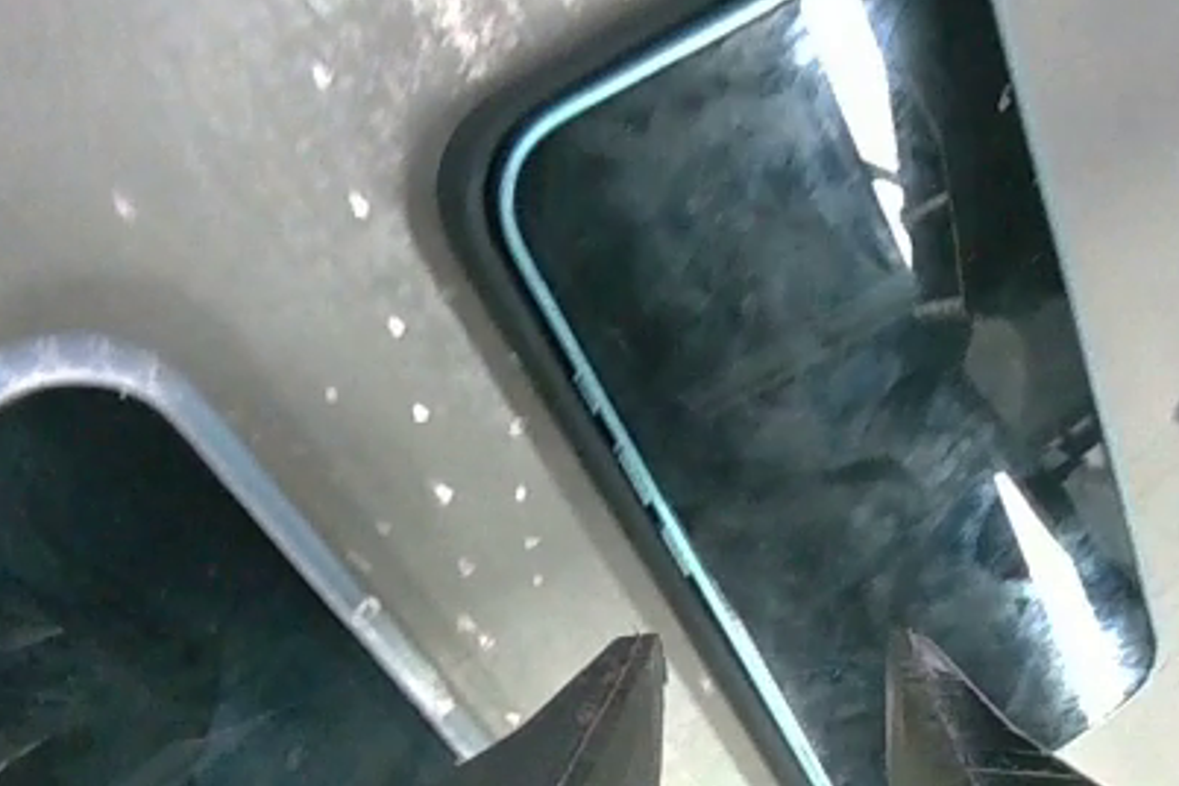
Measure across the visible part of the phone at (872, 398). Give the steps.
Real size ≈ 7.9 cm
Edge pixels: (622, 519), (1068, 304)
Size in pixels = √((1068 − 622)² + (519 − 304)²) = 495 px
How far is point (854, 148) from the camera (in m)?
0.15
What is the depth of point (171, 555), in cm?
12.9
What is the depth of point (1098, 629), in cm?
21.6
